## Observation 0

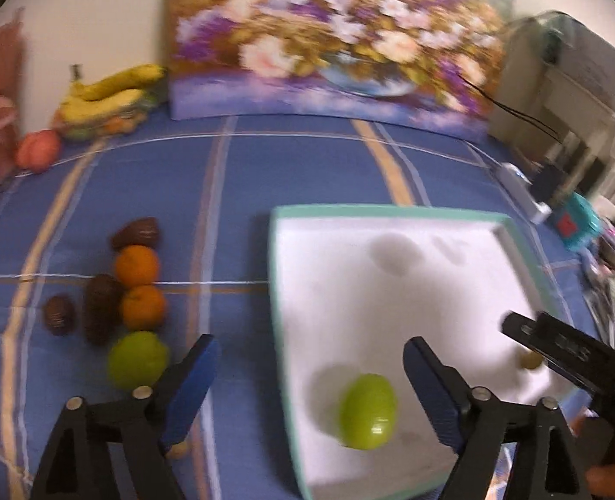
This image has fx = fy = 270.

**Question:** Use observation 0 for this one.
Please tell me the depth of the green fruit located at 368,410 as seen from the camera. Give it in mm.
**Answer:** 131 mm.

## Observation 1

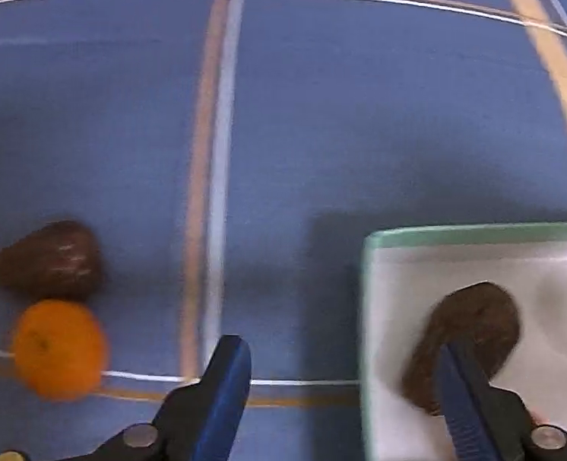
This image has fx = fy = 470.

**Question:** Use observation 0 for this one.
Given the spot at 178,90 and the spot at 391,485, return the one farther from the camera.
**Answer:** The spot at 178,90.

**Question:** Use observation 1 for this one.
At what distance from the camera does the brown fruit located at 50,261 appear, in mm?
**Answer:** 168 mm.

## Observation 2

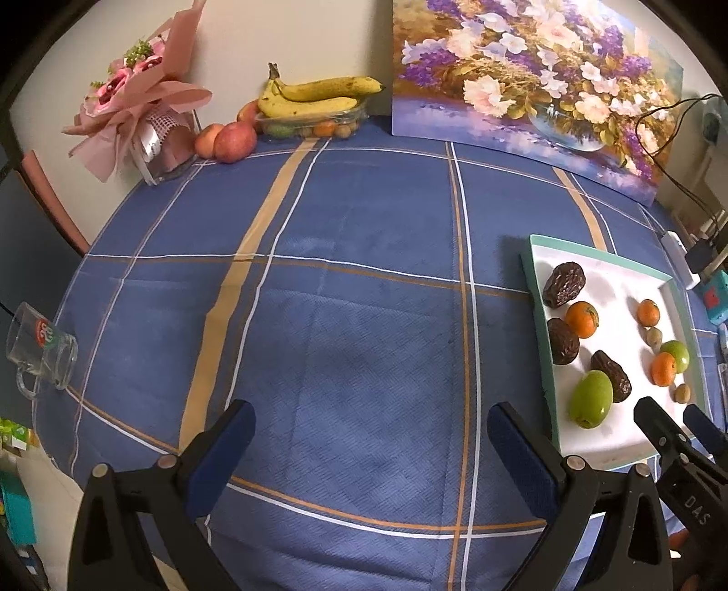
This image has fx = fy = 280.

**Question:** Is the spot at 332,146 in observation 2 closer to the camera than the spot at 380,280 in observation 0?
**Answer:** No.

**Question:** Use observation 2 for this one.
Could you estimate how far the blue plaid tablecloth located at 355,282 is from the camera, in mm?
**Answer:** 256 mm.

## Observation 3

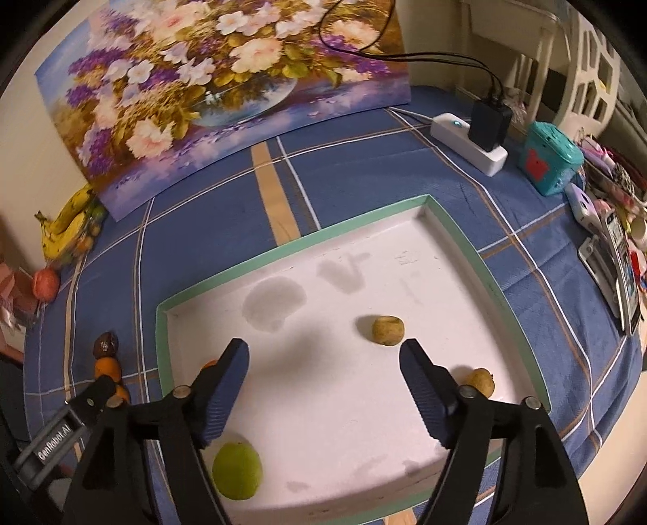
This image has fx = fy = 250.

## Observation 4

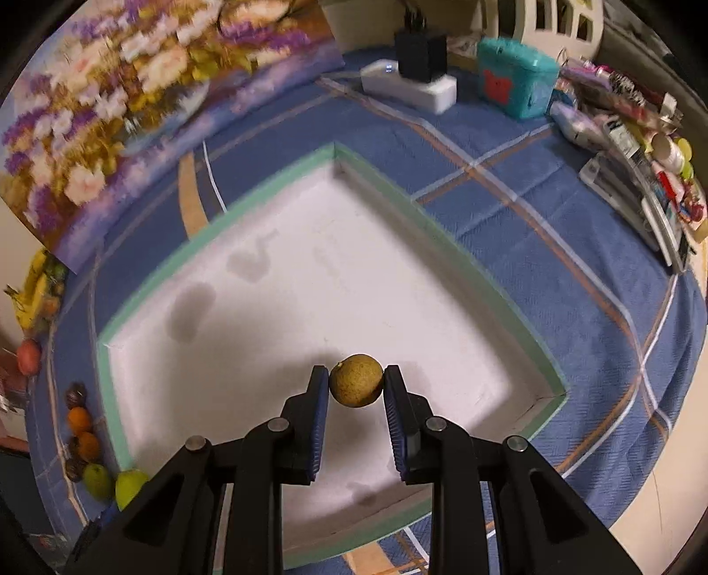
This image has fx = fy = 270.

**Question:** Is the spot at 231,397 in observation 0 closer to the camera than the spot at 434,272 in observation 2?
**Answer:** Yes.

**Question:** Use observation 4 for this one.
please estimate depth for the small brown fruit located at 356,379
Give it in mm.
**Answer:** 114 mm.

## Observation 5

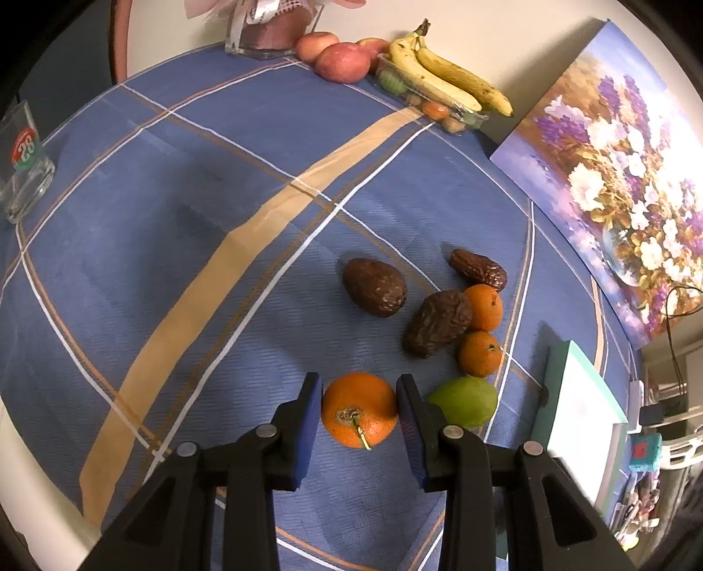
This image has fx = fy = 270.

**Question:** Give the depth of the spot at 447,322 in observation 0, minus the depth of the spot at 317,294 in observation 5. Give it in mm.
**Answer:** 32 mm.

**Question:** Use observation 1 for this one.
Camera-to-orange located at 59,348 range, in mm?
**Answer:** 153 mm.

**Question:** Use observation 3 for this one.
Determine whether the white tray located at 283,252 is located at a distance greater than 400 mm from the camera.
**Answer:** No.

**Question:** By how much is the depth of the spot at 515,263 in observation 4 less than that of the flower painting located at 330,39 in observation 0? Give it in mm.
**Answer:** 153 mm.

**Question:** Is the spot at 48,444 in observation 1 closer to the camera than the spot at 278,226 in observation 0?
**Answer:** Yes.

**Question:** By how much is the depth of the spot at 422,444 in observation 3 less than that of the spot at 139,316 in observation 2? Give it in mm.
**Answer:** 96 mm.

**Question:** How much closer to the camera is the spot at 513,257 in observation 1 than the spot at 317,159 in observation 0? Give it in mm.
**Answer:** 119 mm.

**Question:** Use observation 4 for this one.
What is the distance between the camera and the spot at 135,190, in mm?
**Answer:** 291 mm.

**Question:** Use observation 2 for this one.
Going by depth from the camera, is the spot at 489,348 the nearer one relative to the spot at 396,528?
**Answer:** No.

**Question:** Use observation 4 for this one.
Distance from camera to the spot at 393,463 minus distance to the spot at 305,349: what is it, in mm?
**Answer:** -33 mm.

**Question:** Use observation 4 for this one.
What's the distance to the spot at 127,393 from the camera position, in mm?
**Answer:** 184 mm.

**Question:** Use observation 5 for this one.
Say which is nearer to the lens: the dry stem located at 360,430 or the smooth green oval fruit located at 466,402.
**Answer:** The dry stem.

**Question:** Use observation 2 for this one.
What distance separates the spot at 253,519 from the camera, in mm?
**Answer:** 160 mm.

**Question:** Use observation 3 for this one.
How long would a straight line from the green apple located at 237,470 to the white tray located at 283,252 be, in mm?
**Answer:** 186 mm.

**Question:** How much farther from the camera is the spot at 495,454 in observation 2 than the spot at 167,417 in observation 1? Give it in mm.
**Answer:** 95 mm.

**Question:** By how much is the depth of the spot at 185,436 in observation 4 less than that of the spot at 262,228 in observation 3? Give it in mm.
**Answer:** 99 mm.

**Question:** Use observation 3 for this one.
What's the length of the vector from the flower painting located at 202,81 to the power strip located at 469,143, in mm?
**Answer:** 386 mm.

